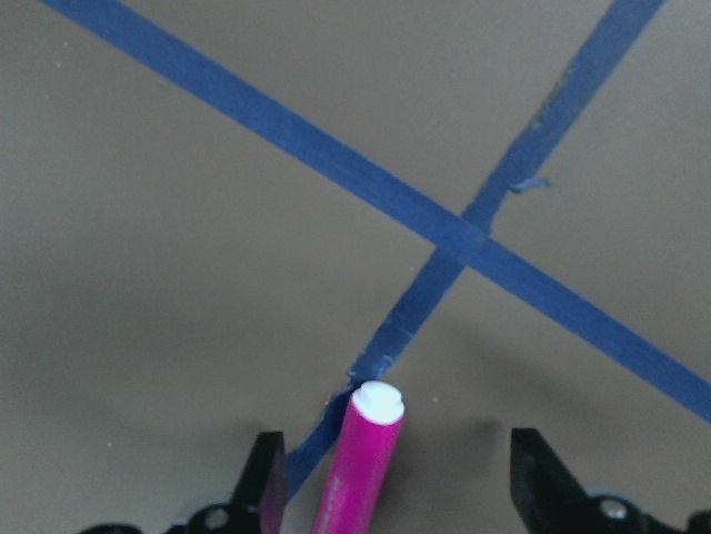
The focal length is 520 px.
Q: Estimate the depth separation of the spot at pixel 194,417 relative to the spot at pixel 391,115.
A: about 1.1 inches
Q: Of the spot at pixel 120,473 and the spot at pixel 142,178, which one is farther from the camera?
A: the spot at pixel 120,473
